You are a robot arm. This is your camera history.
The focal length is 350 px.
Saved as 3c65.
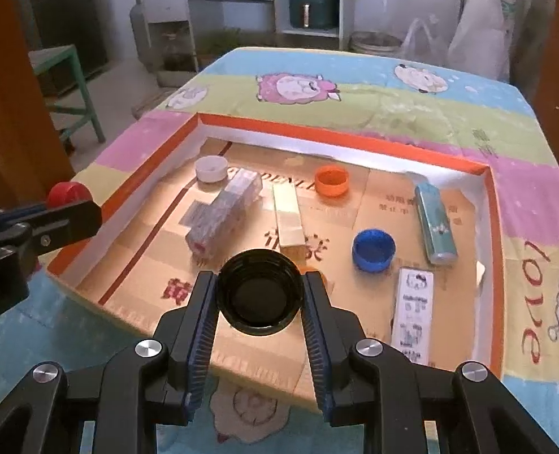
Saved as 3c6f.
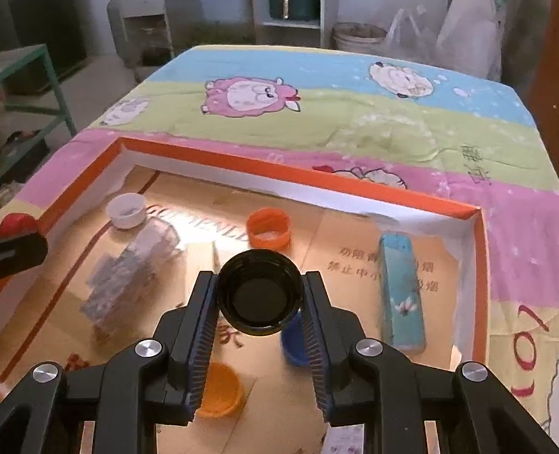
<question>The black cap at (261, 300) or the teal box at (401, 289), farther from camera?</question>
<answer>The teal box</answer>
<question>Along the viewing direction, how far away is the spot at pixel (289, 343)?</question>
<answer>17.5 cm</answer>
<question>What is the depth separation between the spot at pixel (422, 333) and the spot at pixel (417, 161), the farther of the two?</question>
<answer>12.2 cm</answer>
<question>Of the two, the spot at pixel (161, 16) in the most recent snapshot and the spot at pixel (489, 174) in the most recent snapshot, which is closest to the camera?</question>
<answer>The spot at pixel (489, 174) in the most recent snapshot</answer>
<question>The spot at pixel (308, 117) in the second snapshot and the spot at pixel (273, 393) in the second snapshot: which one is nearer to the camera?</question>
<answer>The spot at pixel (273, 393) in the second snapshot</answer>
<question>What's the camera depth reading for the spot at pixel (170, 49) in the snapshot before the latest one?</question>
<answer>185.5 cm</answer>
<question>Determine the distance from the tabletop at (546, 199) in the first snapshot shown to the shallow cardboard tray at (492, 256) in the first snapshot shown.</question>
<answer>14.4 cm</answer>
